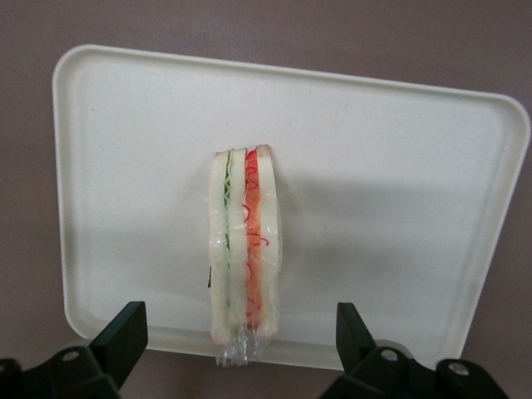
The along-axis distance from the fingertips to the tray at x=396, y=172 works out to 12.1 cm.
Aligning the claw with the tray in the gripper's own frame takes 12.2 cm right and 6.0 cm up.
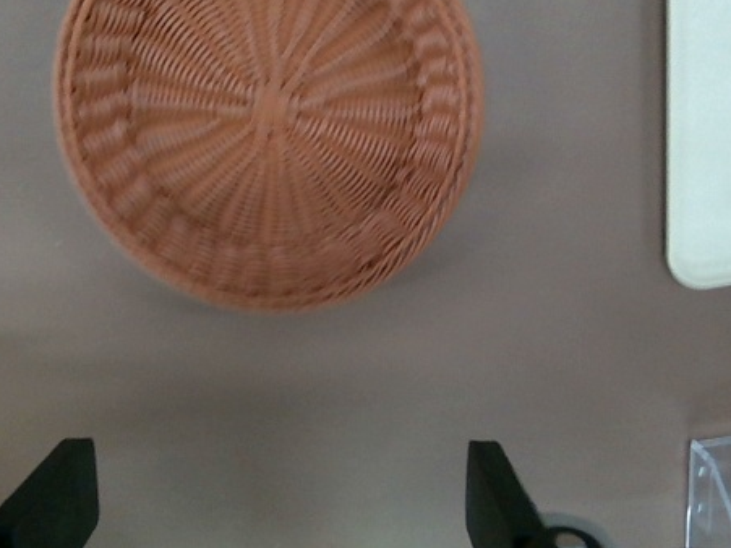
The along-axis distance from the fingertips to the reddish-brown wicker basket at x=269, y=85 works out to 32.7 cm.
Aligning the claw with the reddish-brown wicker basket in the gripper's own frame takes 3.3 cm left and 12.1 cm up.
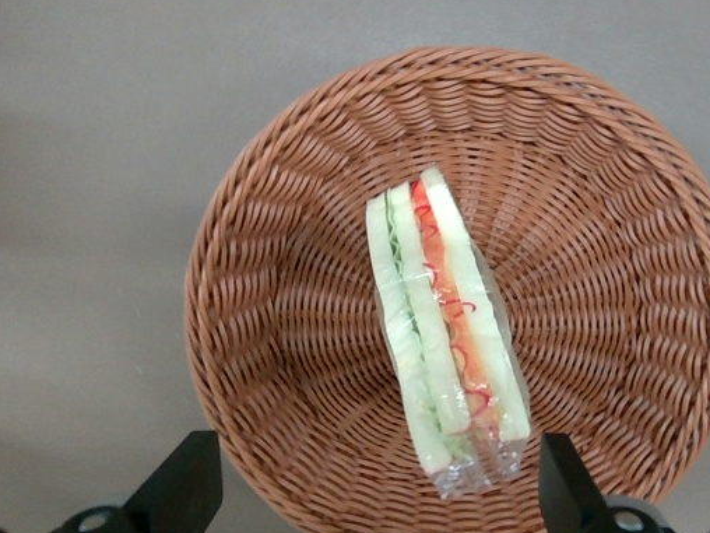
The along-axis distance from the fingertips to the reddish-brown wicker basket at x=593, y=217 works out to 15.9 cm.
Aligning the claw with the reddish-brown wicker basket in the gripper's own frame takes 11.0 cm right and 5.6 cm up.
